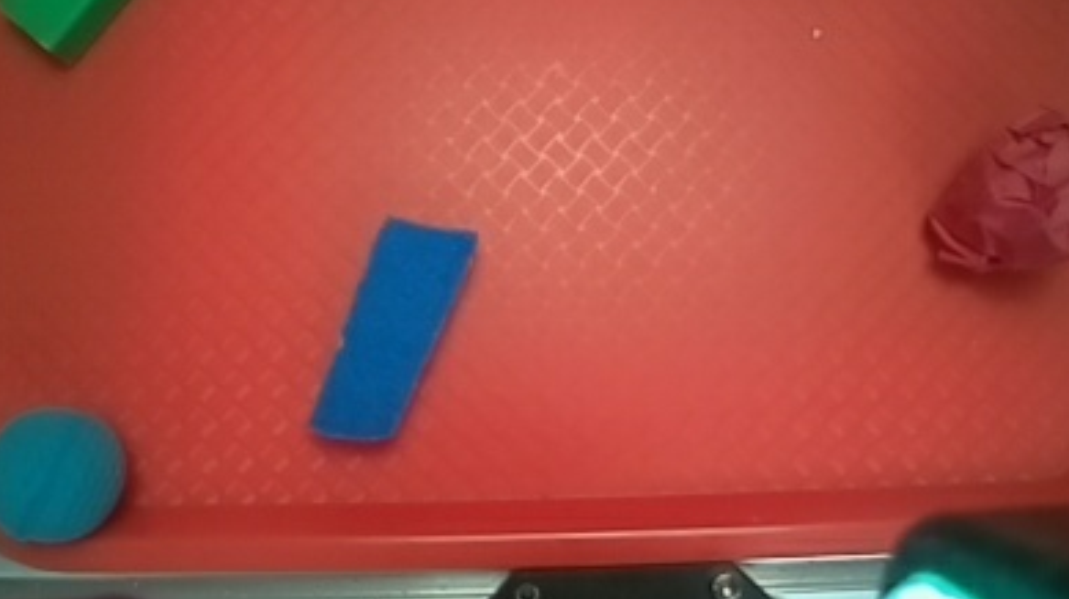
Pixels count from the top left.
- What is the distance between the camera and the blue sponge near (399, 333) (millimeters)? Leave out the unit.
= 266
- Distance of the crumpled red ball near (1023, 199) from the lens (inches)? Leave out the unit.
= 10.1
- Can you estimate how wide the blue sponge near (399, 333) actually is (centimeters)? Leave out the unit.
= 2.7
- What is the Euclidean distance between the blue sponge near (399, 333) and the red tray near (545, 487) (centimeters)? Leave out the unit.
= 6.5
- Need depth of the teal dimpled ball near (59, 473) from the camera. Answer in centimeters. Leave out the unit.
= 25.7
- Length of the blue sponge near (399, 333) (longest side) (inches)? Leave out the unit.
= 2.6
